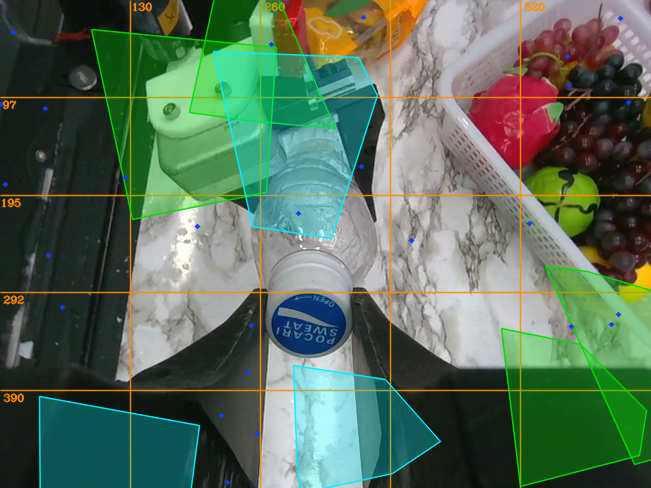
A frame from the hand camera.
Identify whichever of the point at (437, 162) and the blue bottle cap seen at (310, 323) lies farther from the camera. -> point at (437, 162)
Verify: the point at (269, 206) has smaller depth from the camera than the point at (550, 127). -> yes
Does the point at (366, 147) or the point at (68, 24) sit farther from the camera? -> point at (68, 24)
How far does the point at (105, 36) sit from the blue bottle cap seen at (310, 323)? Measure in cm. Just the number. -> 49.9
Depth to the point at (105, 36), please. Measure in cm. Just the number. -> 46.1
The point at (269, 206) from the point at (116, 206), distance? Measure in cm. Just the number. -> 34.2
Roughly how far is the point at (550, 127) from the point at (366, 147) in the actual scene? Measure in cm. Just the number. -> 28.2
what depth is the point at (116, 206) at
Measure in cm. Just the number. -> 43.9
